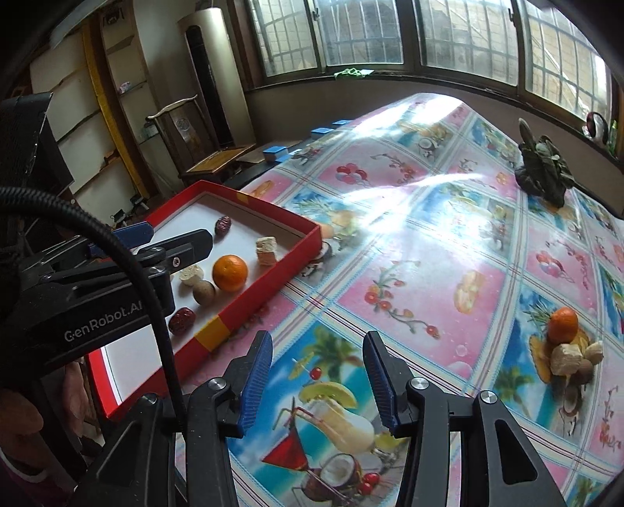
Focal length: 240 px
Along the camera's viewing axis, pixel (296, 360) is 17.4 centimeters out.
The z-distance from the camera to pixel (124, 371) is 17.0 centimeters.
From pixel (210, 93) to pixel (124, 371) it is 189.5 centimeters.
